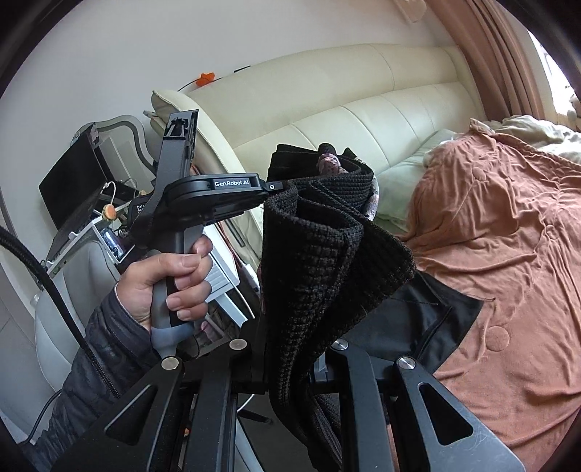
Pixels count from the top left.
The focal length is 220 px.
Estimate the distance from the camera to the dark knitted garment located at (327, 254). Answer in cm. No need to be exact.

6 cm

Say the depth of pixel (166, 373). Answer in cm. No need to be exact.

6 cm

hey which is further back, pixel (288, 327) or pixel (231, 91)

pixel (231, 91)

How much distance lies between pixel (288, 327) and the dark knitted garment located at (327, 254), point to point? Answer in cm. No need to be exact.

3 cm

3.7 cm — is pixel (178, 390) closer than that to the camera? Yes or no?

no

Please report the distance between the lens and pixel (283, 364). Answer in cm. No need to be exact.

7 cm

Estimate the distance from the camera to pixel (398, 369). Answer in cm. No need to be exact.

6 cm

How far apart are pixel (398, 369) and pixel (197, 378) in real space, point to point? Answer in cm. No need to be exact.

7 cm

